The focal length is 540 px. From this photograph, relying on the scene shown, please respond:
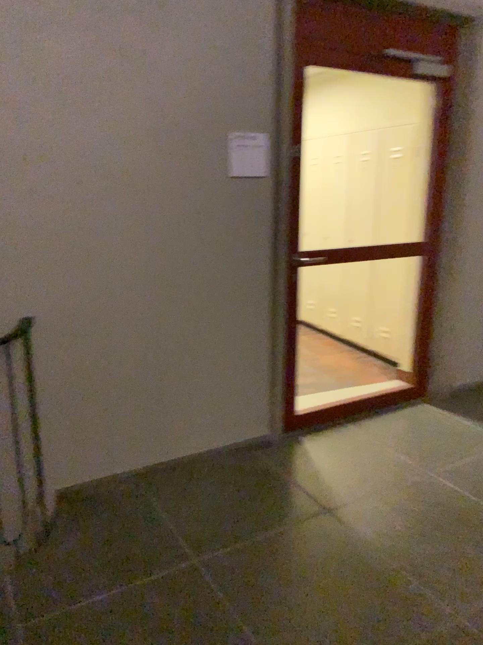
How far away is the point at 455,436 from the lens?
320cm

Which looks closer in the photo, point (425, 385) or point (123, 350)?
point (123, 350)

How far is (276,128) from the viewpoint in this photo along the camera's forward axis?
2.68m

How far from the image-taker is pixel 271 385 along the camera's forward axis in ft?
9.91

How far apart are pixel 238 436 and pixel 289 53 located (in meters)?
2.01

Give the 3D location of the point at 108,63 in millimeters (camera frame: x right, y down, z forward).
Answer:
(-555, -1058, 2254)

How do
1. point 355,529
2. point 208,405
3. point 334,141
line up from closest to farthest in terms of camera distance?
point 355,529
point 208,405
point 334,141

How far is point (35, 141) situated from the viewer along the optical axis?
2.18 metres

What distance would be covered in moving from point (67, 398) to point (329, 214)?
322 centimetres

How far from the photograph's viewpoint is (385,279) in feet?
14.5

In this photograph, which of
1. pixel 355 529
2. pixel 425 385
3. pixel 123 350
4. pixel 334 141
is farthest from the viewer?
pixel 334 141

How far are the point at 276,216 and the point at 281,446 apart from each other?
4.23 ft

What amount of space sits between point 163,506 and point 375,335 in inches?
105

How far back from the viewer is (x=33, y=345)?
2352 mm

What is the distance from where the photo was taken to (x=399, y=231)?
414 cm

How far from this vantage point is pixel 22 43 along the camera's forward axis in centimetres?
209

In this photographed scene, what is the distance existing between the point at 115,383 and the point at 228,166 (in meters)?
1.18

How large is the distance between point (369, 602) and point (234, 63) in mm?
2347

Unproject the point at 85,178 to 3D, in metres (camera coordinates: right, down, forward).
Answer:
(-0.67, -0.59, 2.31)

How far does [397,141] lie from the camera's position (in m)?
4.09

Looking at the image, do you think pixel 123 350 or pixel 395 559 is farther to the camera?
pixel 123 350

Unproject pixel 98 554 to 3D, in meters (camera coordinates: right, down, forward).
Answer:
(-0.58, 0.96, 2.17)

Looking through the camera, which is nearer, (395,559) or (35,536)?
(395,559)
